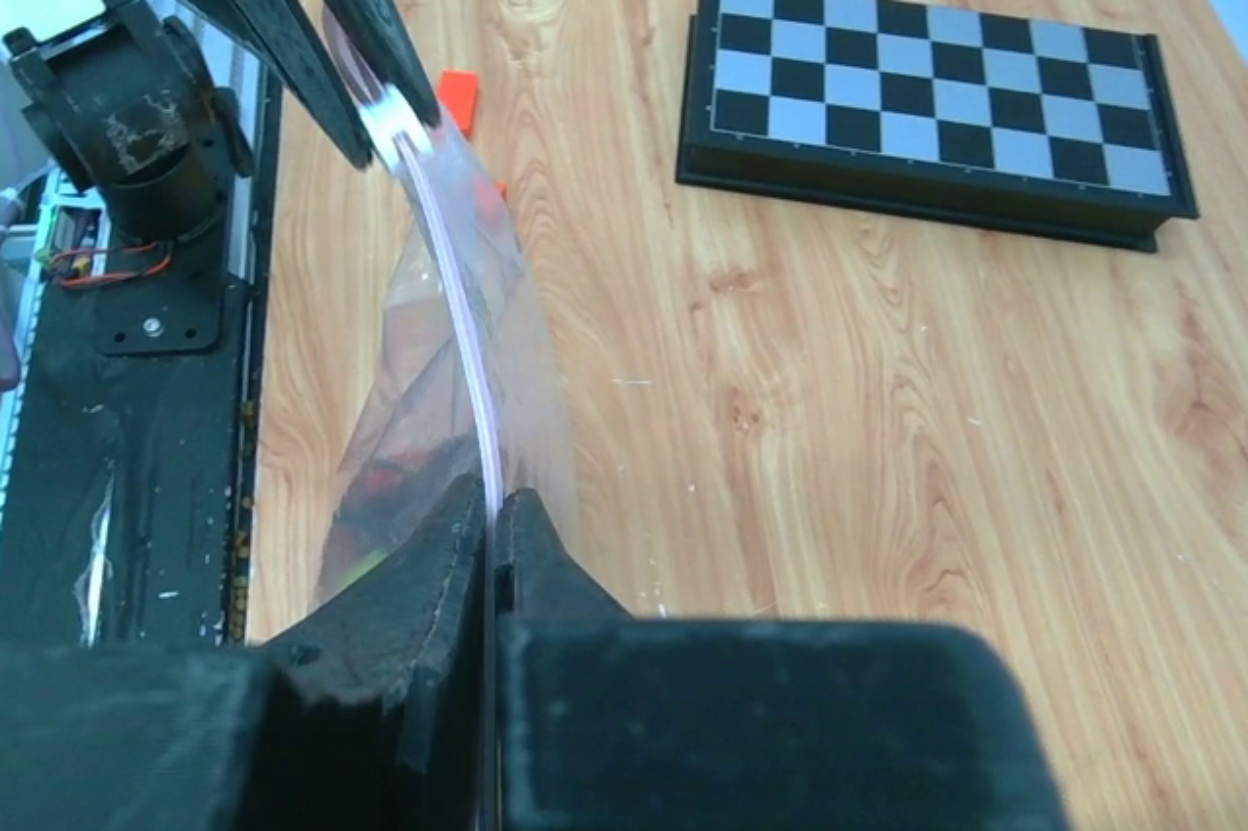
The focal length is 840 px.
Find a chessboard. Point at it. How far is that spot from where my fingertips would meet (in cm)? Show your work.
Where the fingertips would meet: at (495, 500), depth ≈ 14.9 cm
Chessboard: at (949, 114), depth ≈ 53.4 cm
Forward = object depth - fingertip depth = 53.4 - 14.9 = 38.5 cm
Right of the fingertips ≈ 27.5 cm
Down from the fingertips ≈ -20.0 cm
Straight-line distance = √(forward² + right² + down²) = √(38.5² + 27.5² + (-20.0)²) = 51.4 cm
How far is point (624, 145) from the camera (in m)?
0.562
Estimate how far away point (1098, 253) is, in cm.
53.9
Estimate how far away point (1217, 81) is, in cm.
61.0
